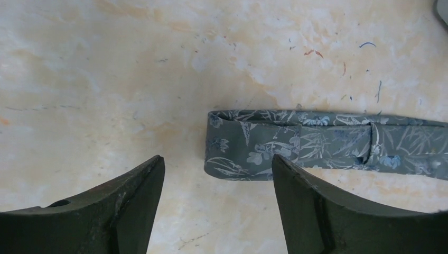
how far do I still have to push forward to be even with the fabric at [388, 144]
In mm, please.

68 mm

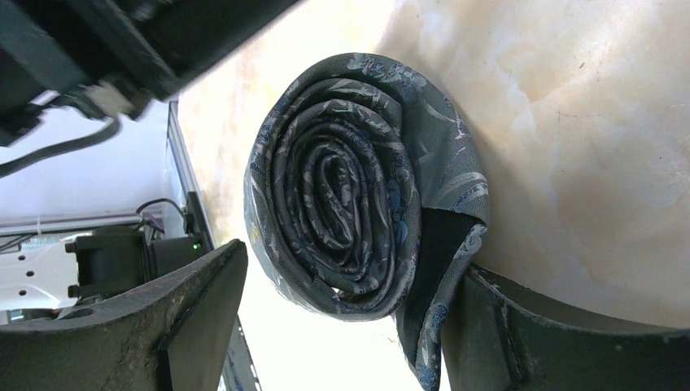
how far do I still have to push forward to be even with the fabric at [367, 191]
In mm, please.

6 mm

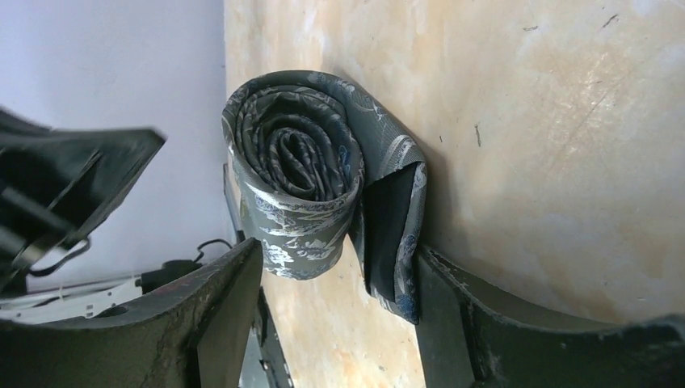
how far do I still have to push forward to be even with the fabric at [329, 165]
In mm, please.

40 mm

